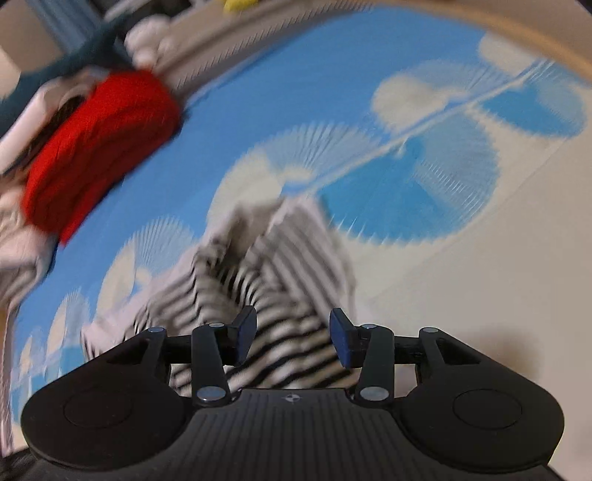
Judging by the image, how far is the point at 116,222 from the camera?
0.565 m

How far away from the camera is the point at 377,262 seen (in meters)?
0.272

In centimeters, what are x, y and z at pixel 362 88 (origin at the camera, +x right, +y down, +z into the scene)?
(12.5, -29.3, 43.7)

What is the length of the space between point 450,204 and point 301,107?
0.341 meters

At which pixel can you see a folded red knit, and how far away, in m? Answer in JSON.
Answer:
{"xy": [99, 147], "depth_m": 0.548}

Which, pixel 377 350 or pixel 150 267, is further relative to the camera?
pixel 150 267

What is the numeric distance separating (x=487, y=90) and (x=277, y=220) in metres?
0.414

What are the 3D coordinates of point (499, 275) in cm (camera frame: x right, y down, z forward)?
(19.7, 2.6, 21.0)

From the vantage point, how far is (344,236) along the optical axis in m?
0.303

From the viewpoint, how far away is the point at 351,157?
360mm

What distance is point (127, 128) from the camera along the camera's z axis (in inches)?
21.92

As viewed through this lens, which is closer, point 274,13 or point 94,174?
point 94,174

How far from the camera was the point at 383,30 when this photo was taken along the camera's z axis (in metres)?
0.553

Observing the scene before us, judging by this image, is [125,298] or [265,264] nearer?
[265,264]

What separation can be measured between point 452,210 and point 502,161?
0.370ft

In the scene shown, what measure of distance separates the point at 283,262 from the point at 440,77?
0.432m

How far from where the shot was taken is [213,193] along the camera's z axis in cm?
44.4

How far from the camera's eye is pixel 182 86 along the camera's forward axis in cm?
92.1
